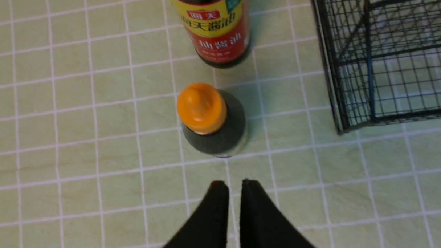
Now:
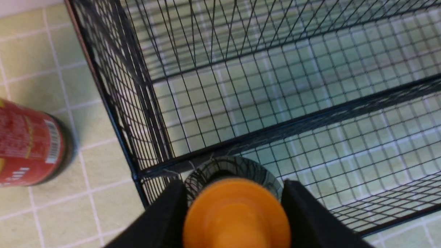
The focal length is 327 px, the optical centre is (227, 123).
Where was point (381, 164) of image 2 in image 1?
out of view
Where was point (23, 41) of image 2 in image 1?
out of view
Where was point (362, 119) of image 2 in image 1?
out of view
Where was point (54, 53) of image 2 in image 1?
out of view
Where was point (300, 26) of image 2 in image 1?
out of view
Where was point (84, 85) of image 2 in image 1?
out of view
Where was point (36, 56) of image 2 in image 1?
out of view
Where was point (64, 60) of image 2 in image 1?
out of view
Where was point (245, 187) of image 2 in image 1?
moved
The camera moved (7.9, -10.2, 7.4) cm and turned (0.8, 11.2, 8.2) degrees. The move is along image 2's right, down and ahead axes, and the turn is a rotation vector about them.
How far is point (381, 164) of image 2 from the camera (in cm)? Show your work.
In image 1: out of view, so can't triangulate
Estimated depth ≈ 32.1 cm
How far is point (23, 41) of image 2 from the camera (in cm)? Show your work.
In image 1: out of view, so can't triangulate
Estimated depth ≈ 31.4 cm
